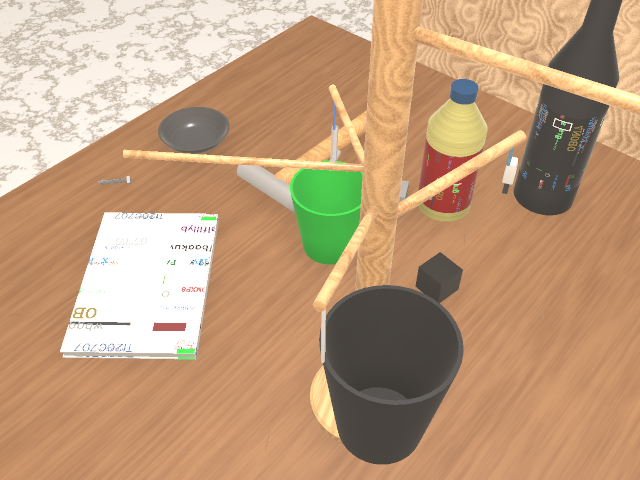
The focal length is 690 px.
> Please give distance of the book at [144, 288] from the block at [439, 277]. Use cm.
32.8
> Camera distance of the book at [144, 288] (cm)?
77.7
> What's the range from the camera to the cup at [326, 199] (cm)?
83.0
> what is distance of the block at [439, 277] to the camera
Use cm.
75.8
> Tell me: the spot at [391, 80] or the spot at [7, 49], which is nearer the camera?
spot at [391, 80]
